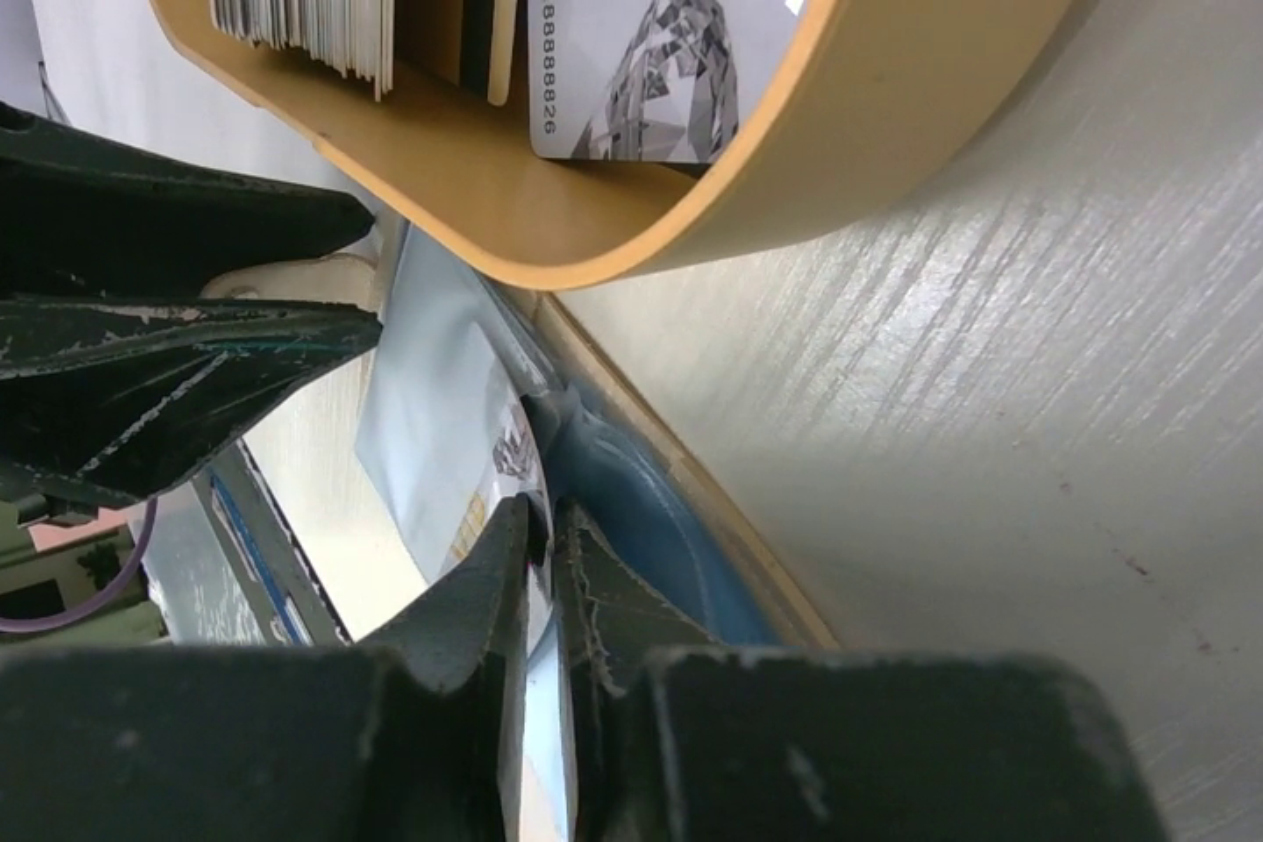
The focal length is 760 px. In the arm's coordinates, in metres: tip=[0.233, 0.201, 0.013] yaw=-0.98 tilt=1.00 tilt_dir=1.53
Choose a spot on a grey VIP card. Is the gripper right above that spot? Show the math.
Grey VIP card: at (649, 69)
Going straight down, the gripper lands at: (580, 495)
Gap right in the image ≈ 0.030 m
Gap up in the image ≈ 0.076 m
Image right, in the arm's axes = (cos(yaw), sin(yaw)) = (cos(-0.98), sin(-0.98)) = (0.557, -0.830)
Image up, in the arm's axes = (-sin(yaw), cos(yaw)) = (0.830, 0.557)
Move = gap right × image right + gap up × image up = 0.030 × (0.557, -0.830) + 0.076 × (0.830, 0.557) = (0.080, 0.017) m
Goal = tip + move = (0.233, 0.201) + (0.080, 0.017) = (0.313, 0.218) m
Length of the move = √(0.080² + 0.017²) = 0.082 m
Lined up (within 0.02 m)? 0.082 ≥ 0.02, so no
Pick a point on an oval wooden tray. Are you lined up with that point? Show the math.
Oval wooden tray: at (902, 69)
Going straight down, the gripper lands at: (580, 495)
Gap right in the image ≈ 0.073 m
Gap up in the image ≈ 0.074 m
Image right, in the arm's axes = (cos(yaw), sin(yaw)) = (cos(-0.98), sin(-0.98)) = (0.557, -0.830)
Image up, in the arm's axes = (-sin(yaw), cos(yaw)) = (0.830, 0.557)
Move = gap right × image right + gap up × image up = 0.073 × (0.557, -0.830) + 0.074 × (0.830, 0.557) = (0.102, -0.019) m
Goal = tip + move = (0.233, 0.201) + (0.102, -0.019) = (0.335, 0.182) m
Length of the move = √(0.102² + (-0.019)²) = 0.104 m
Lined up (within 0.02 m)? 0.104 ≥ 0.02, so no
